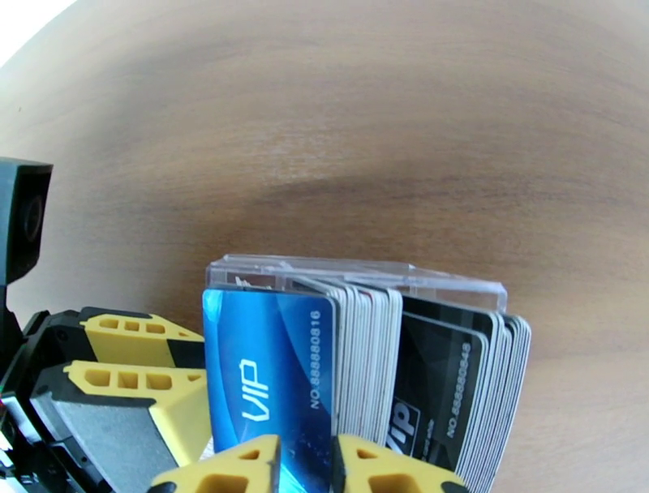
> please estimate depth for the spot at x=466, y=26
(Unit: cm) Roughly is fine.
Roughly 14 cm
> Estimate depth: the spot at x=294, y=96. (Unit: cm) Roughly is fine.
Roughly 16 cm
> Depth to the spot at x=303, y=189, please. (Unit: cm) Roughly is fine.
Roughly 16 cm
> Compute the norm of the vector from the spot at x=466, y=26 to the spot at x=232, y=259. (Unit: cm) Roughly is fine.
Roughly 19 cm
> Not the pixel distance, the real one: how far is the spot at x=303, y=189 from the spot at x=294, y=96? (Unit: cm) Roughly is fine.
Roughly 5 cm
